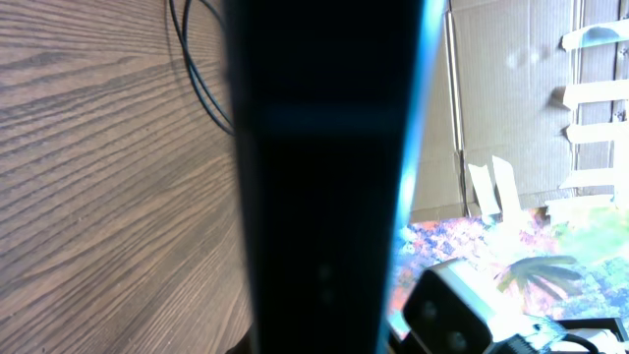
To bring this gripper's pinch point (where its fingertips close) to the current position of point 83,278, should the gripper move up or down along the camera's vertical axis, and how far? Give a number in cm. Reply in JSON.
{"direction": "down", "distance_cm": 3.1}

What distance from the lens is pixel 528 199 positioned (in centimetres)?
96.7

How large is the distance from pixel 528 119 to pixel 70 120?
1023mm

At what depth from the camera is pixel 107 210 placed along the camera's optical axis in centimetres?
23.0

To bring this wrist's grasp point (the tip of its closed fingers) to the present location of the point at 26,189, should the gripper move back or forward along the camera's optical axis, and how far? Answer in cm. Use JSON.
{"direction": "forward", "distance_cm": 8.4}

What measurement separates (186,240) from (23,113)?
0.169m

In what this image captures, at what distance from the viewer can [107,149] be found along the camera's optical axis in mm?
238

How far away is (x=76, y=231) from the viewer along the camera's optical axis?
0.670 ft

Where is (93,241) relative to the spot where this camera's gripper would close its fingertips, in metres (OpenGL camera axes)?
(-0.149, -0.009, -0.120)

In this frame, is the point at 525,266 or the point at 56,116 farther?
the point at 525,266

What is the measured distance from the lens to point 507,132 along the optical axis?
902 millimetres

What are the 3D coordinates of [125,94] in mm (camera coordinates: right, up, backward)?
(-158, 69, -265)

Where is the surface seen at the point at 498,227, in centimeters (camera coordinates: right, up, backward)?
(58.4, -15.8, -101.0)

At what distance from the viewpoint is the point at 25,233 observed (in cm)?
17.5

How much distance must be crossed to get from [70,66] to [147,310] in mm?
220

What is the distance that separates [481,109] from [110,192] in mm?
918

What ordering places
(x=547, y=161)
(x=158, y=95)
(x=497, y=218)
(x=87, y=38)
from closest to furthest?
(x=87, y=38), (x=158, y=95), (x=547, y=161), (x=497, y=218)

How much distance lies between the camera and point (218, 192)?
1.282 ft

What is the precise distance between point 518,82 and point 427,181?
36.0 centimetres

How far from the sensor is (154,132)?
29.3 cm

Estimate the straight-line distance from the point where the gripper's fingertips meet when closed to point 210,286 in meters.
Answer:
0.285

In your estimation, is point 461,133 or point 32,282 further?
point 461,133

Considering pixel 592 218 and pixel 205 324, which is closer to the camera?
pixel 205 324

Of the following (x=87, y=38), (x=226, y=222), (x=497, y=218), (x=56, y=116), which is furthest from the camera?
(x=497, y=218)

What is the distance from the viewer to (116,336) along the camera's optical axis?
0.065m

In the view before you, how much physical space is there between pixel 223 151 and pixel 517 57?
82.3 cm

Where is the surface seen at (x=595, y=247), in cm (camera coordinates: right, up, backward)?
(88.9, -22.0, -100.4)
